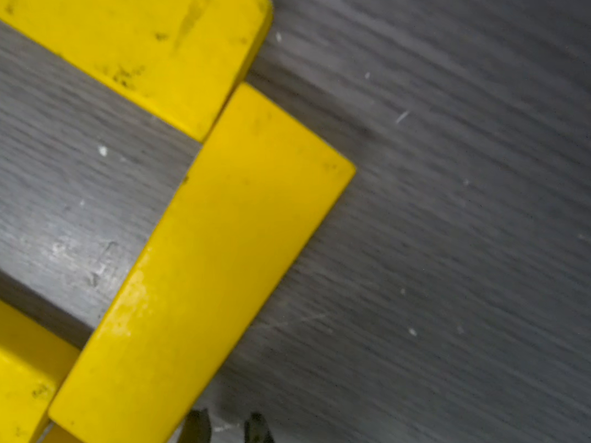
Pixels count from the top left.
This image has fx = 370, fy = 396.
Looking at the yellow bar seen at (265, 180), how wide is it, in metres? 0.029 metres.
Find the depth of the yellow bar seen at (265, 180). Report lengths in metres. 0.080 metres.
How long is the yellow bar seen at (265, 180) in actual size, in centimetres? 9.2 centimetres.
